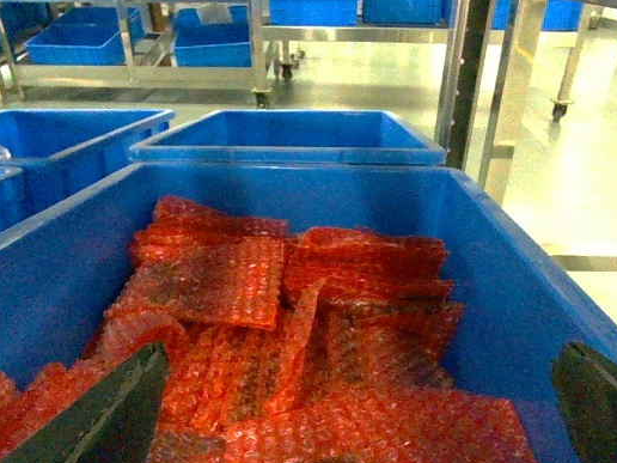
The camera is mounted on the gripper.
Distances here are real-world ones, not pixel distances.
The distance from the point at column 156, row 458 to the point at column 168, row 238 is 26.1 cm.
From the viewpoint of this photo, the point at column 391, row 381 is 35.2 cm away.
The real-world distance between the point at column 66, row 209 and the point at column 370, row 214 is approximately 29.9 cm.
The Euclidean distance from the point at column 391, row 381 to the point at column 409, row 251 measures 12.9 cm.
